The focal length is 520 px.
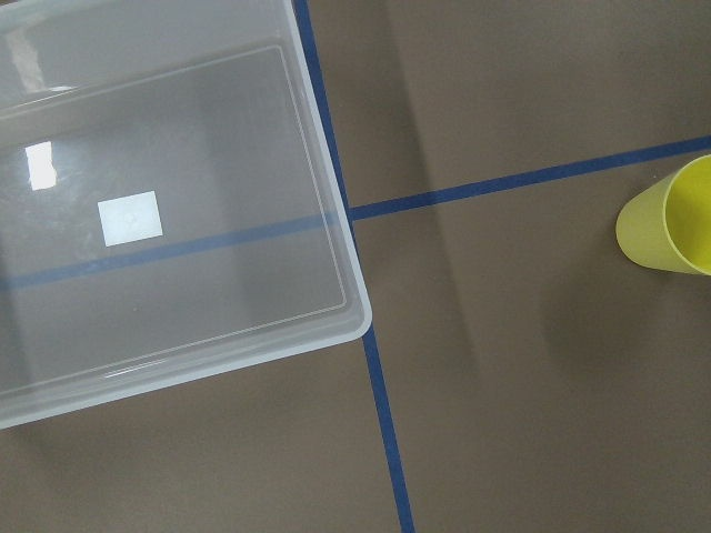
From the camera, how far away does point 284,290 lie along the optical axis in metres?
0.394

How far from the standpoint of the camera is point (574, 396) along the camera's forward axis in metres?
0.392

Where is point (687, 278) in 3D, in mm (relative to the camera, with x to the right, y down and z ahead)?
(254, 7, 396)

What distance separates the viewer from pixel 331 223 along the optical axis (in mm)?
396

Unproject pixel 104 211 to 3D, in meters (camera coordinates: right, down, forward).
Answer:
(-0.192, -0.045, 0.396)

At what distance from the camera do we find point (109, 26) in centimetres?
34.2

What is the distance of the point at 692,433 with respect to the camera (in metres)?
0.391

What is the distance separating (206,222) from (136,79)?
12.4 centimetres

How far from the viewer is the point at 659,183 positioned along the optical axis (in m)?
0.348

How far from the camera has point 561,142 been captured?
39.8 centimetres

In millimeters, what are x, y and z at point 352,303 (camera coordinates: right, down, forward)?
(-2, 25, 373)

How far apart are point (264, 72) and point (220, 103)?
0.137ft

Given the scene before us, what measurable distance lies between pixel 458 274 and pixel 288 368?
14.8 cm

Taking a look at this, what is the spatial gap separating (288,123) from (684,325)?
1.119 feet

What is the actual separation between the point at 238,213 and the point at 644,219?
0.289 meters

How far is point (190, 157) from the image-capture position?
1.301ft

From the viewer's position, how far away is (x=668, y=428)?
0.391 m

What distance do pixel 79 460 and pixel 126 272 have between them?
146mm
